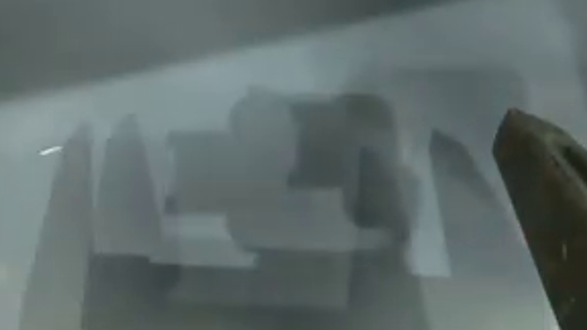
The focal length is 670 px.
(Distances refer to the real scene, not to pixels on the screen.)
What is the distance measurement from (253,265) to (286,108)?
0.05m

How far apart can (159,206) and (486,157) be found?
91 millimetres

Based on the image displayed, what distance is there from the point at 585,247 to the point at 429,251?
7.7 cm

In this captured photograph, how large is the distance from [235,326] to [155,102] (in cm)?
7.1

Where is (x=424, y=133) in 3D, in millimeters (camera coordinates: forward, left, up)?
(195, -36, 9)

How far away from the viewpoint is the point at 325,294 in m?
0.18

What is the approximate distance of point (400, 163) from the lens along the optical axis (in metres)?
0.19

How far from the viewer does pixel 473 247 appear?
18.3 cm

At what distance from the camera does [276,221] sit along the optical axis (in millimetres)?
186

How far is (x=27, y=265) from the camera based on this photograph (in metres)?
0.18

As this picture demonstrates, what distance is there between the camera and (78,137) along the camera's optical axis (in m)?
0.20

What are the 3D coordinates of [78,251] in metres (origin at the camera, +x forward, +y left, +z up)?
(0.183, 0.061, -0.025)

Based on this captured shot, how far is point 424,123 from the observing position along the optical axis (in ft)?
0.64

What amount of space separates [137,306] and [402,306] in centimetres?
7.0

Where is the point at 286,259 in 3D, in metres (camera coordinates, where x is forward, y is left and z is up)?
(0.182, 0.002, -0.026)

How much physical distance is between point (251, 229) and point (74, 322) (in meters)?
0.06

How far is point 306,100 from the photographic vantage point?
19.8cm

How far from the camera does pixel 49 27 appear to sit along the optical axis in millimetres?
211
